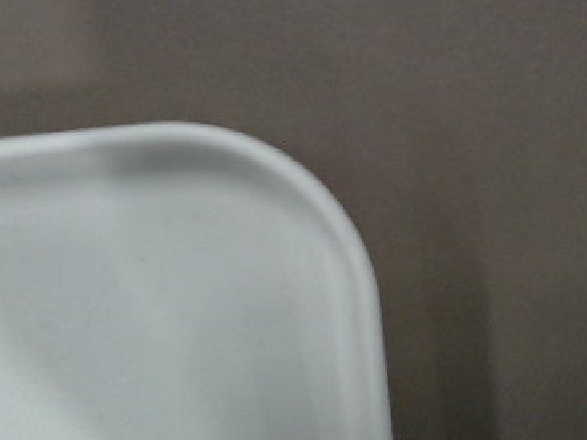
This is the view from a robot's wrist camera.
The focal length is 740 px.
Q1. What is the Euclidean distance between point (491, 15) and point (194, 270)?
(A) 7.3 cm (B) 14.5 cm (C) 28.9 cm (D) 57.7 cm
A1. A

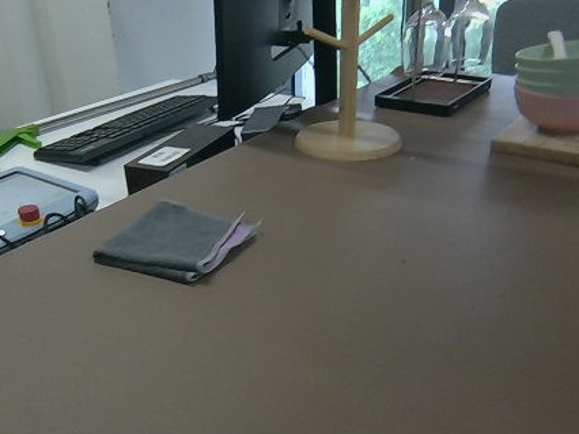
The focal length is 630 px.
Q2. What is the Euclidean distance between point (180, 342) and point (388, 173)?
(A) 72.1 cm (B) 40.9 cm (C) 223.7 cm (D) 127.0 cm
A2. B

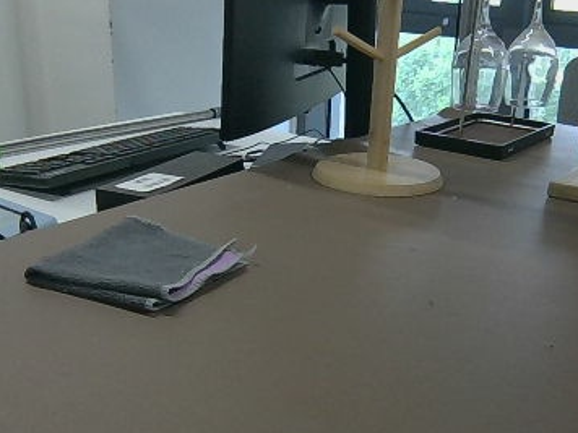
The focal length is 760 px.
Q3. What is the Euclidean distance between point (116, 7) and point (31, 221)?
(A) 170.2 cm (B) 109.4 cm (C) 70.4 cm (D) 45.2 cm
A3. A

